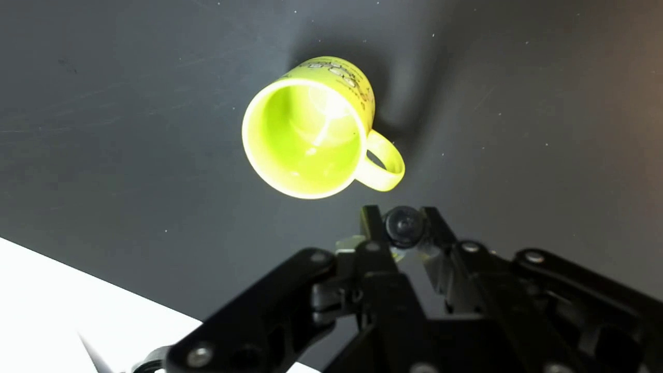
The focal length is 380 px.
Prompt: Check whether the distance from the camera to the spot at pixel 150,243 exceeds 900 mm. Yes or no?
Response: No

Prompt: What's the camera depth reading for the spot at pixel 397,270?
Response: 113 mm

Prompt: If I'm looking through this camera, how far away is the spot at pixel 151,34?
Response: 342 mm

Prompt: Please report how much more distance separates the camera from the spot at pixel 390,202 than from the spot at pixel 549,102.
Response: 71 mm

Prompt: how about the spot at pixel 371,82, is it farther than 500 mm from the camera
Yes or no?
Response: No

